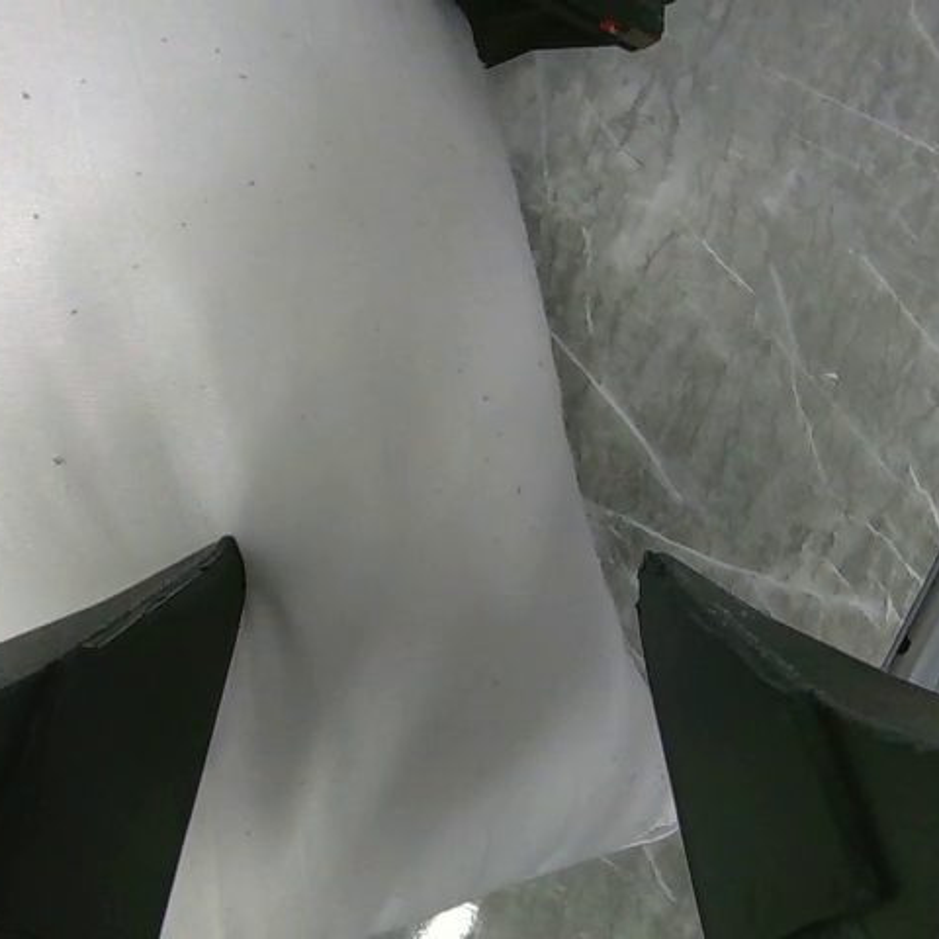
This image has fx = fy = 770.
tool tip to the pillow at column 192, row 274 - 7.8 centimetres
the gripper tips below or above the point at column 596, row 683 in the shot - above
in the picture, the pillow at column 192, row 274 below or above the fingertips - above
